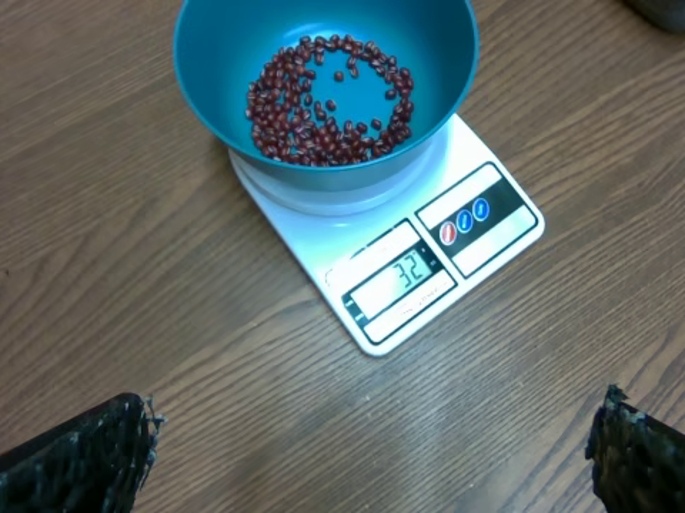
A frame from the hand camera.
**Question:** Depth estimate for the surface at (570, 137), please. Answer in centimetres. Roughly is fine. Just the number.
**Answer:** 34

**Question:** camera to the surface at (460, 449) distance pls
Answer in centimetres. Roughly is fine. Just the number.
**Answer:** 28

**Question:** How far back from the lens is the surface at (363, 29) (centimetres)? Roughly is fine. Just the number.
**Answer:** 32

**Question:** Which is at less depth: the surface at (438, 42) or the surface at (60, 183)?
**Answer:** surface at (438, 42)

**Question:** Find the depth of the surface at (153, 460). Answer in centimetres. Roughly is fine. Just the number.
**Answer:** 29

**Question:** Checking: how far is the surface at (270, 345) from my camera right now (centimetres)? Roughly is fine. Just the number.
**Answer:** 30

